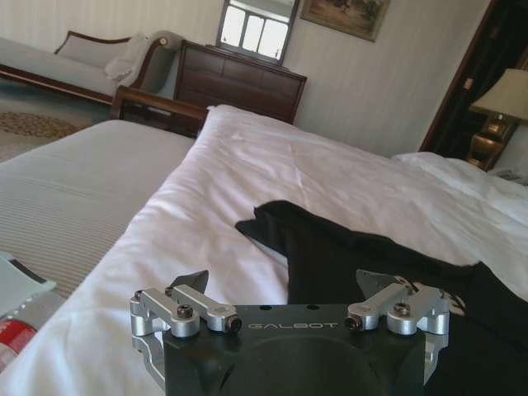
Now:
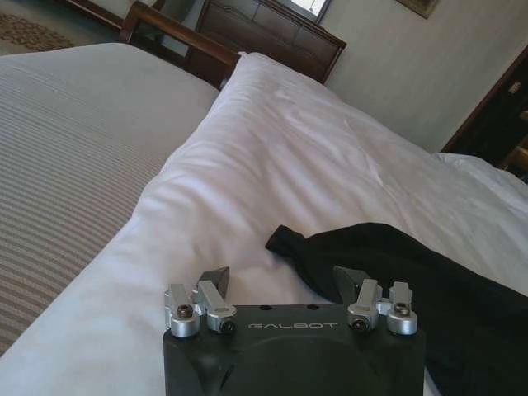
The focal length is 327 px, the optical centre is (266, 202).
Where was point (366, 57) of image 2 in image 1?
[330, 84]
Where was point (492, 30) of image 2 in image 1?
[434, 40]
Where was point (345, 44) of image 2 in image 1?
[305, 78]
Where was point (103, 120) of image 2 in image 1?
[106, 180]
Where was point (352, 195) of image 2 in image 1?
[270, 196]
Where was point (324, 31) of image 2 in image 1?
[286, 71]
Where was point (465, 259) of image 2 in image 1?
[356, 224]
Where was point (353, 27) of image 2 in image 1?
[312, 61]
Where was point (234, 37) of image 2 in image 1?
[209, 91]
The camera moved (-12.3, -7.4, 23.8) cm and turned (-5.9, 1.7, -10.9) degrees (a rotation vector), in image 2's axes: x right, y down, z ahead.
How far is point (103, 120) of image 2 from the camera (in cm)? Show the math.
Match in image 1: (106, 180)
Lens distortion: small
With the camera's turn undone = (106, 180) rotated by (5.9, -1.7, 10.9) degrees = (102, 113)
Shift in y = 113 - 120 = -7 px, too small to triangulate
Depth ≈ 66.8 cm
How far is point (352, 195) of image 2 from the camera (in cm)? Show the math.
Match in image 1: (270, 196)
Lens distortion: small
With the camera's turn undone = (270, 196) rotated by (5.9, -1.7, 10.9) degrees = (265, 162)
Shift in x = 265 - 352 = -87 px
Pixels from centre = 265 - 266 = -1 px
Depth = (focal length * move right - pixels from centre * move ahead) / shift = (327 * (-12.3) - (-1) * 23.8) / (-87) = (-4022.1 - (-23.8)) / (-87) = -3998.3 / (-87) = 46.0 cm
